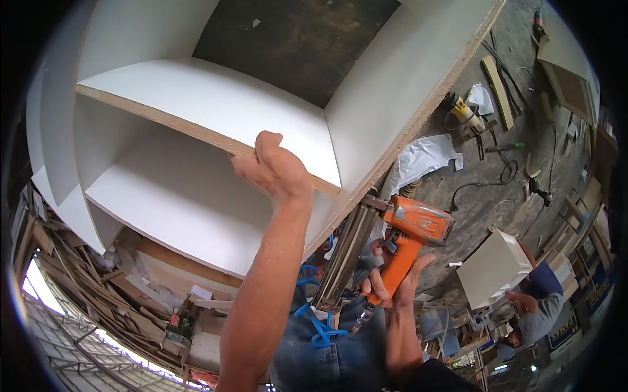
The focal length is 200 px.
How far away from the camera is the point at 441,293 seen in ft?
4.974

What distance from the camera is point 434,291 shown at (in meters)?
1.507

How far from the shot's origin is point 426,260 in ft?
0.926

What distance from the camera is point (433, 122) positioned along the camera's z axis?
63.6 centimetres

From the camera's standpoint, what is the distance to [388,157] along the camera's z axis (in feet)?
0.691

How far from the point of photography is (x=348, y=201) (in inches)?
9.85

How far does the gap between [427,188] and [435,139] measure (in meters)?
0.257

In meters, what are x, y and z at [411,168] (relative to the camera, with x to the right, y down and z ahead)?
(0.362, -0.147, 0.695)

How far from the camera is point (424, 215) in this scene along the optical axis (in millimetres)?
266

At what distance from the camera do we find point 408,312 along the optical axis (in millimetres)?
317

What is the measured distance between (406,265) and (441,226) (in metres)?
0.084

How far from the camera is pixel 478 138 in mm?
563

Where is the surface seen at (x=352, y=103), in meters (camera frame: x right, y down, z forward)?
(0.099, -0.281, 0.488)

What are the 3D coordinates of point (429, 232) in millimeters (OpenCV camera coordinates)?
(173, 38, 269)

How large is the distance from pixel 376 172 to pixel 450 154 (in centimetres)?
76.0

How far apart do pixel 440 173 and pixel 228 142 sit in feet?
2.932

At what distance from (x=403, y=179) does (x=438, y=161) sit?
17.7cm

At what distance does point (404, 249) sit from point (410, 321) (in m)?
0.167
